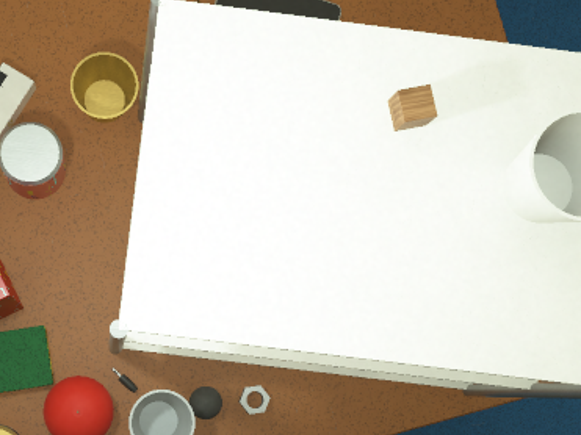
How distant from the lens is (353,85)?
1.065 meters

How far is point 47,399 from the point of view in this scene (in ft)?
4.547

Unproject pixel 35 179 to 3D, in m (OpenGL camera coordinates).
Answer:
(-0.288, 0.044, -1.364)

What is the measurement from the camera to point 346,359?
1.257 m

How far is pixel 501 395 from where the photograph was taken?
1375 mm

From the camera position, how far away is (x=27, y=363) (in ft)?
4.618

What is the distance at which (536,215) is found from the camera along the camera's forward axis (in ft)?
3.354

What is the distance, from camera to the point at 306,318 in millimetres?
1030

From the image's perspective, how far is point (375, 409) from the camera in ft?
4.908

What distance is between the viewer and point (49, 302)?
1455 mm
